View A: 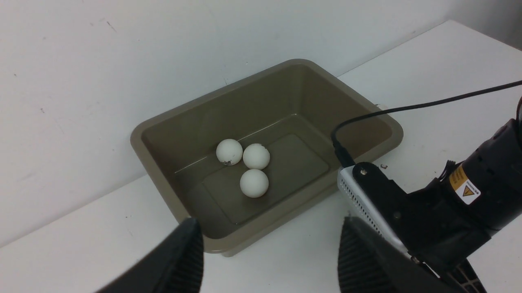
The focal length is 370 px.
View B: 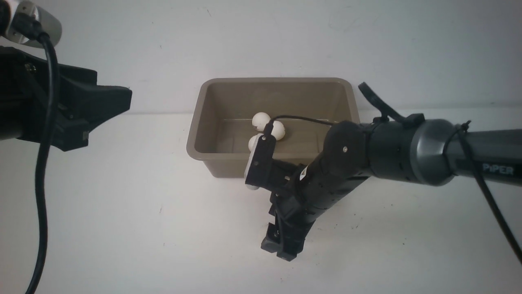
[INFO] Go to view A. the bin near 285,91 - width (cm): 21
